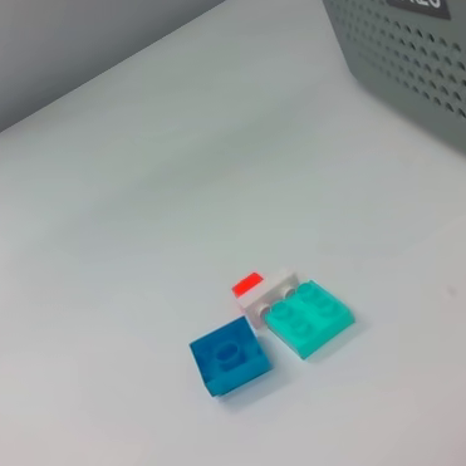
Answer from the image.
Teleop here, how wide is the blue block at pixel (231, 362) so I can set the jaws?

~3.2 centimeters

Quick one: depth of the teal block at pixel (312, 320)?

~35.9 centimeters

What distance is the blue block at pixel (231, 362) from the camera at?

~35.7 centimeters

